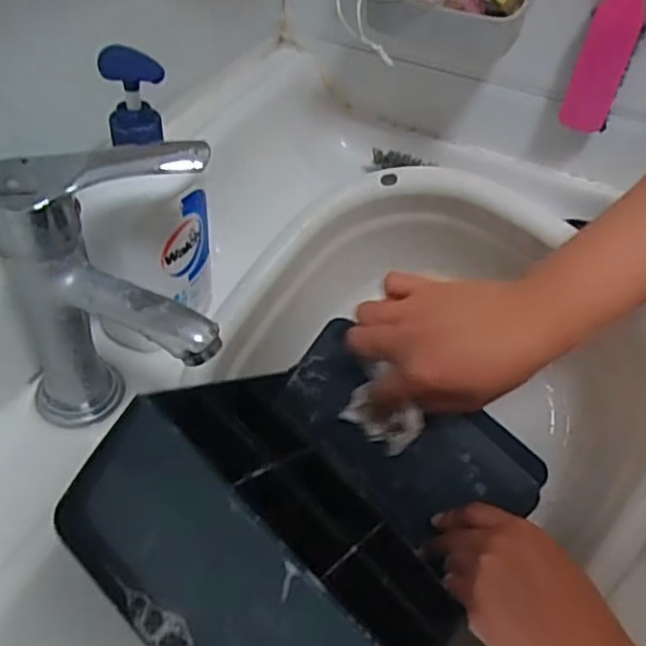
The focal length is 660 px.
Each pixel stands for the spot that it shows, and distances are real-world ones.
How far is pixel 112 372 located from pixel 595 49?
1.490 ft

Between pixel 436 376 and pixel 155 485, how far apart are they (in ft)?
0.540

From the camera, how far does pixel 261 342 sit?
51.9cm

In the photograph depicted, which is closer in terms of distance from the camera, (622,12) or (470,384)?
(470,384)

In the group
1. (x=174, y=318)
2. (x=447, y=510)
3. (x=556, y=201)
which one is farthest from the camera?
(x=556, y=201)

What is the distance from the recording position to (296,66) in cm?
66.8

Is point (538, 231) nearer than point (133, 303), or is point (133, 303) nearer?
point (133, 303)

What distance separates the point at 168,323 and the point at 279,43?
0.435m

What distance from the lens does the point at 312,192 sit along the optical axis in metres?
0.647

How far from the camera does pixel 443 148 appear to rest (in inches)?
25.61

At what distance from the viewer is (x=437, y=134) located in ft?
2.198

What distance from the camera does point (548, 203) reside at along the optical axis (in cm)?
63.6

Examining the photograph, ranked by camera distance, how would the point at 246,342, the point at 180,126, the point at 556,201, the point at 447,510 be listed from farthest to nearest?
the point at 556,201 → the point at 180,126 → the point at 246,342 → the point at 447,510

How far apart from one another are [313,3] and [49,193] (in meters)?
0.445

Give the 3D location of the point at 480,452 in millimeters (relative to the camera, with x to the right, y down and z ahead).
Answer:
(101, 83, 418)

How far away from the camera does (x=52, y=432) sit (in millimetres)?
432

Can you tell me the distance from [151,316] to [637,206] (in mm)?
256

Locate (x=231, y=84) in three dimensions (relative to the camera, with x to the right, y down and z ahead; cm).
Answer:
(-8.3, -21.8, 61.1)

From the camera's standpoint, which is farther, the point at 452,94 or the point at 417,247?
the point at 452,94

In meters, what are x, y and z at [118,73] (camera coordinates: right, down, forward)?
(-0.112, -0.137, 0.366)

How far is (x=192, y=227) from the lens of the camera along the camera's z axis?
0.448 meters

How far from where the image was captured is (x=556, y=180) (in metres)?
0.638

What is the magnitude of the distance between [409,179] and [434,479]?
8.40 inches
